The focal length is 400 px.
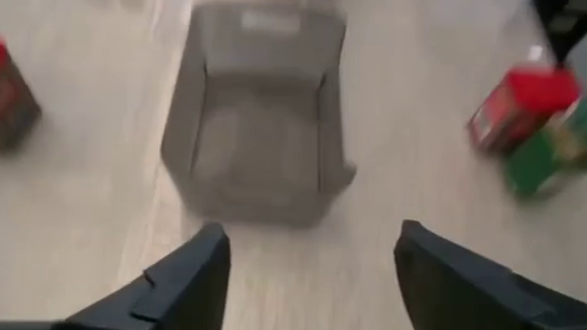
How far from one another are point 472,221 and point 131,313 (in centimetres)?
37.0

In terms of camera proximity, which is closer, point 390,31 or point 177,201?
point 177,201

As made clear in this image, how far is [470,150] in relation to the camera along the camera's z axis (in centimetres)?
42.3

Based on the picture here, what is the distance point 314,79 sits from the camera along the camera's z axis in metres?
0.433

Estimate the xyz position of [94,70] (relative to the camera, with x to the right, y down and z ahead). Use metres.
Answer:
(-0.206, -0.098, 0.407)

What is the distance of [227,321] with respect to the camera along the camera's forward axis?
29.7 cm

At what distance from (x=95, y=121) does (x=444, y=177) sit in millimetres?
340

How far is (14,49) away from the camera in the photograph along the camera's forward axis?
0.406 metres

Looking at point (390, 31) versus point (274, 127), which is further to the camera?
point (390, 31)

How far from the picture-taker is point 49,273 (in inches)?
11.65

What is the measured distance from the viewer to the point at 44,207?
0.322m

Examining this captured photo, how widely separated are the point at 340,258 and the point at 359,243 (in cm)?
2.2

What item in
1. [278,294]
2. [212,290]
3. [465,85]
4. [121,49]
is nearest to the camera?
[212,290]

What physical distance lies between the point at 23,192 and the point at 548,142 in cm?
44.6

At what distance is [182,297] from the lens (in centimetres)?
6.6

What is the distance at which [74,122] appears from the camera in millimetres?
370

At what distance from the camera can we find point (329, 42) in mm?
392

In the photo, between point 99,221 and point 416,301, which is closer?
point 416,301

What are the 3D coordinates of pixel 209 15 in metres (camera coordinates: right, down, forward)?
(-0.078, -0.138, 0.371)

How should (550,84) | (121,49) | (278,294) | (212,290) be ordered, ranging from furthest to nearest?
(121,49)
(550,84)
(278,294)
(212,290)

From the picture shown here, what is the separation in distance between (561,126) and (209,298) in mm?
354

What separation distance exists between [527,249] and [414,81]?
0.210m

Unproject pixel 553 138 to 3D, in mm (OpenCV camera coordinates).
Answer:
(216, -22, 345)
